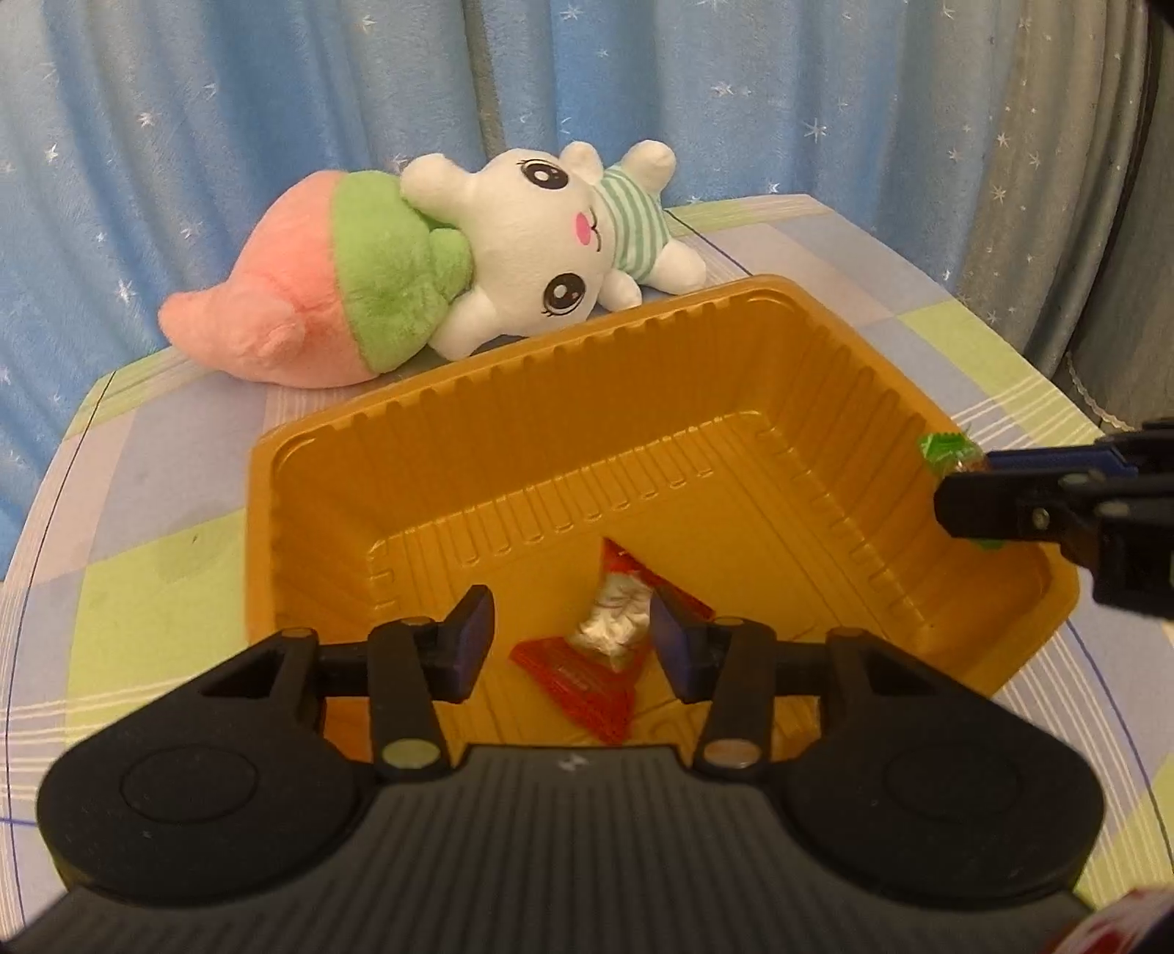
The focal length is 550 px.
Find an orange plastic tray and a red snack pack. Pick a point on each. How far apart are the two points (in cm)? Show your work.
Orange plastic tray: pixel (727, 432), depth: about 27.9 cm
Red snack pack: pixel (588, 671), depth: about 17.8 cm
Offset across the image: about 11.6 cm
Depth offset = 27.9 - 17.8 = 10.1 cm
Total distance = sqrt(offset across the image^2 + depth offset^2) = sqrt(11.6^2 + 10.1^2) = 15.4 cm
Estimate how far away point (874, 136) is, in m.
0.576
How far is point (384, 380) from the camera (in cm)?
33.6
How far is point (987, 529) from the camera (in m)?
0.120
